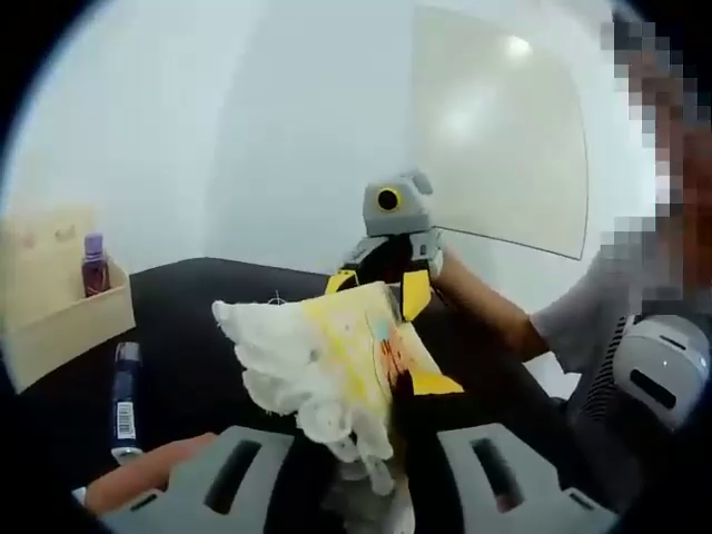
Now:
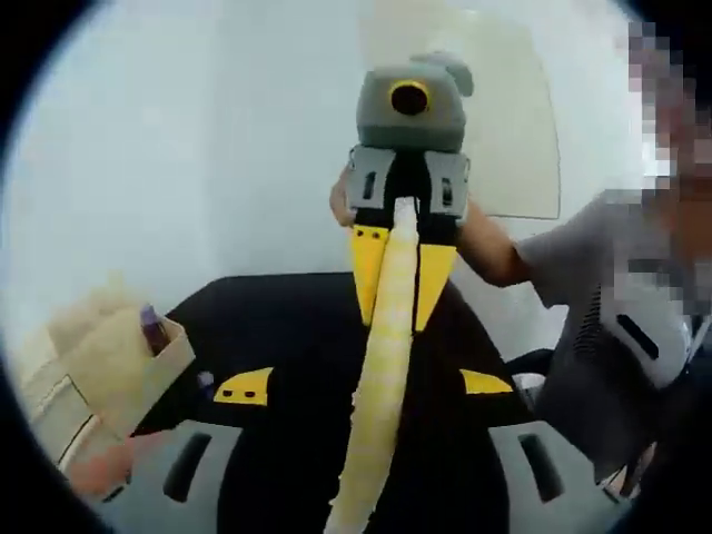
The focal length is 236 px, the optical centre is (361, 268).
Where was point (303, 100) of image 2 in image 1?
[342, 85]
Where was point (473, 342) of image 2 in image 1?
[514, 375]
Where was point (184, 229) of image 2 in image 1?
[178, 189]
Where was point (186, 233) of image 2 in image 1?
[180, 194]
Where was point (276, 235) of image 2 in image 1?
[277, 221]
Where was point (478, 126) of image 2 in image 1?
[517, 149]
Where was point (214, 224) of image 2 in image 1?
[212, 195]
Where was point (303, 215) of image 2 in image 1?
[313, 204]
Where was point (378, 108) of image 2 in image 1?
moved
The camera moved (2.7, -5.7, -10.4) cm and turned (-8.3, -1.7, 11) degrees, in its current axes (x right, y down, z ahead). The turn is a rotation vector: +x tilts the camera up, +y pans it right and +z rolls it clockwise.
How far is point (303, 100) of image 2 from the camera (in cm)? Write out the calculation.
In image 1: (342, 85)
Lens distortion: too large to triangulate
Depth by eye: about 49.2 cm
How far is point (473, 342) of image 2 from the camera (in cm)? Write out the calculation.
In image 1: (514, 375)
Lens distortion: too large to triangulate
Depth by eye: about 31.8 cm
